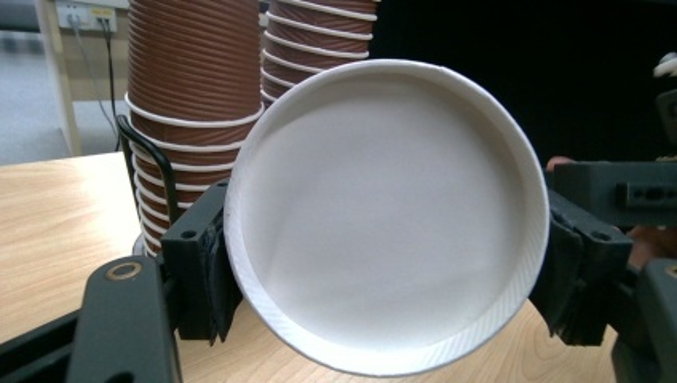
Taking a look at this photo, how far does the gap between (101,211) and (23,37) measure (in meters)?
3.974

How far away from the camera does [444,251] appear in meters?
0.083

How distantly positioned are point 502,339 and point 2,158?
199.0 centimetres

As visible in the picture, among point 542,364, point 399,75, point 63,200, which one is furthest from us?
point 63,200

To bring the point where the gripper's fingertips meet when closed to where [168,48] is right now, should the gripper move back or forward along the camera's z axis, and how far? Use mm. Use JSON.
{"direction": "forward", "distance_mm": 76}

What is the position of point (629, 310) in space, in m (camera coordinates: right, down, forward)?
(0.058, 0.024, 0.069)

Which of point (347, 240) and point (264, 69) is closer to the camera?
point (347, 240)

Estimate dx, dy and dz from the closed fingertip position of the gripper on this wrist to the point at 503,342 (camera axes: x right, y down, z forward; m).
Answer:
(0.131, 0.121, 0.180)

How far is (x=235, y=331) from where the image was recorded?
25.4 cm

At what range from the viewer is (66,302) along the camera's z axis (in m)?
0.247

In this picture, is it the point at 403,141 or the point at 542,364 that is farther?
the point at 542,364

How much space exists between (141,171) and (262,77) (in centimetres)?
12.4

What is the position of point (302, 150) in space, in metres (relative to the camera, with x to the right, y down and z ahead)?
(-0.008, -0.009, 0.080)

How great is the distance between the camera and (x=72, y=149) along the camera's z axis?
1.458m

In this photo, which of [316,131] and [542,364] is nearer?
[316,131]

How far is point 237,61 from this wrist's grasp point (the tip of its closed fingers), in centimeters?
14.6

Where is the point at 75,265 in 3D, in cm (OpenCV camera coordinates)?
(-21.1, 5.9, 27.6)

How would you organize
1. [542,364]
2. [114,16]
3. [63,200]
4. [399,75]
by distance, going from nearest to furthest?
[399,75] < [542,364] < [63,200] < [114,16]

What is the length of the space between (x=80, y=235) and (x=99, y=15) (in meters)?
1.319

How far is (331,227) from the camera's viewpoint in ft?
0.273

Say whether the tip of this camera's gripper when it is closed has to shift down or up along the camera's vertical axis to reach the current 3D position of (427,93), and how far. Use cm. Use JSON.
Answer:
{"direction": "up", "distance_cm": 3.0}

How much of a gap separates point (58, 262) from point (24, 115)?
219.3 cm

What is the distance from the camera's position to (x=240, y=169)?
7.7cm

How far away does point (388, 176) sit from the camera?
0.082 m

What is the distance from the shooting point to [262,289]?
81 millimetres

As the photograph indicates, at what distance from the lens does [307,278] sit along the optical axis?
0.084 m
